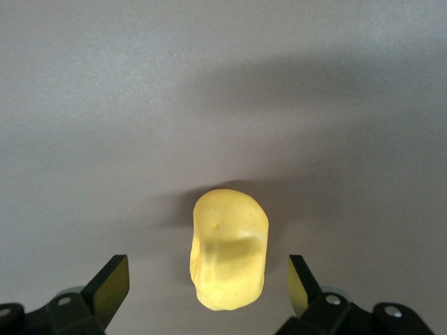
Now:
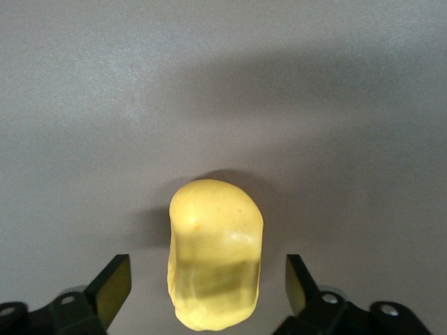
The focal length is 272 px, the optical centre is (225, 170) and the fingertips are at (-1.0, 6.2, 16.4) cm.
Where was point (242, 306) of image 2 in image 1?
[252, 290]
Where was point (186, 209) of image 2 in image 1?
[208, 213]
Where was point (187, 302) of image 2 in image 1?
[208, 287]
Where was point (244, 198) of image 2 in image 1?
[254, 204]
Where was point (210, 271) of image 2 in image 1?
[227, 262]
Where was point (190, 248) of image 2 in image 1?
[211, 243]
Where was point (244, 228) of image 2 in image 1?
[254, 228]
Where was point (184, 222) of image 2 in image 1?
[206, 223]
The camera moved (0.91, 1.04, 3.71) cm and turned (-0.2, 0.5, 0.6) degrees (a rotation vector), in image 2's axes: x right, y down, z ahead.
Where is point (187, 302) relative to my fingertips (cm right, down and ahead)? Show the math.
In image 1: (208, 287)
Lens distortion: small
With the camera's turn undone = (208, 287) rotated by (0.2, -0.5, -0.6) degrees = (207, 286)
Parallax in x = 207 - 187 = 20 px
Pixels from centre = 207 - 225 = -18 px
Depth = (focal length × move right - pixels from centre × move ahead) / parallax = (272 × 0.91 - (-18) × 3.71) / 20 = (247.52 - (-66.78)) / 20 = 314.3 / 20 = 15.7 cm
Right of the camera = (x - centre x) × depth / focal length = (187 - 225) × 15.7 / 272 = -2.2 cm
Down from the camera = (y - centre y) × depth / focal length = (302 - 170) × 15.7 / 272 = 7.6 cm
Offset = (right, down, depth) - fingertips = (-2.2, 7.6, 15.7) - (-1.0, 6.2, 16.4) = (-1.2, 1.4, -0.7) cm
Would closing now pinch that exact spot? maybe
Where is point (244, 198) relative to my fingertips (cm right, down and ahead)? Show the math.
In image 1: (254, 204)
Lens distortion: small, but the shift is too small to rely on once the turn is undone
Depth by eye ≈ 15.6 cm
Right of the camera = (x - centre x) × depth / focal length = (244 - 225) × 15.6 / 272 = 1.1 cm
Down from the camera = (y - centre y) × depth / focal length = (198 - 170) × 15.6 / 272 = 1.6 cm
Offset = (right, down, depth) - fingertips = (1.1, 1.6, 15.6) - (-1.0, 6.2, 16.4) = (2.1, -4.6, -0.8) cm
Would closing now pinch that exact spot? no
